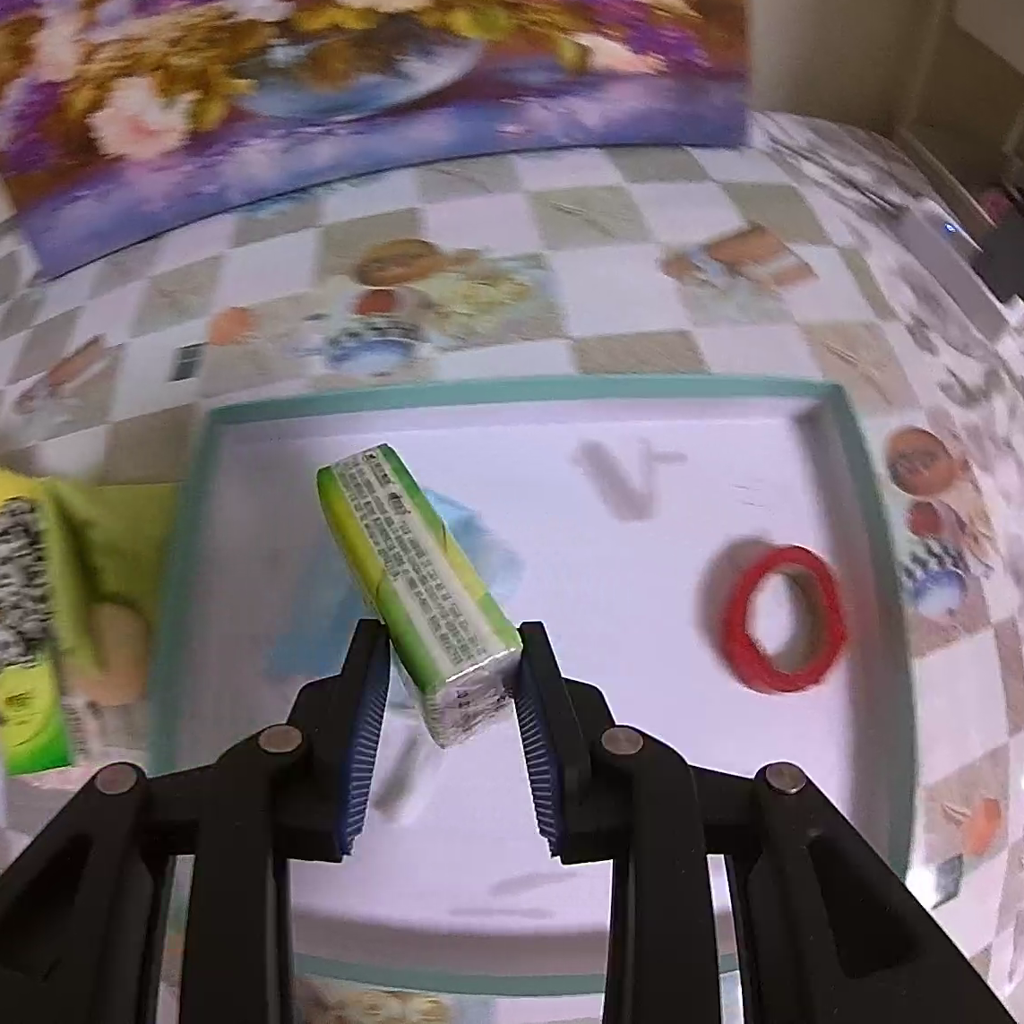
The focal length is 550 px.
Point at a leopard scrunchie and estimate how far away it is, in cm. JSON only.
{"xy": [13, 568], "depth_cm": 17.3}
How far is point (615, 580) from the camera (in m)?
0.207
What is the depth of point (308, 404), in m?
0.233
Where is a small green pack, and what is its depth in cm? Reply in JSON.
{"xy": [27, 711], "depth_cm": 19.0}
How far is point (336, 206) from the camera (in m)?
0.329
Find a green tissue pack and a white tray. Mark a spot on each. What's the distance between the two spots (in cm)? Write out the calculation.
Green tissue pack: pixel (421, 586), depth ≈ 11.1 cm
White tray: pixel (667, 398), depth ≈ 21.7 cm
Difference across the image ≈ 11.6 cm
Depth difference = 21.7 - 11.1 = 10.6 cm
Straight-line distance = √(difference across the image² + depth difference²) = √(11.6² + 10.6²) = 15.7 cm
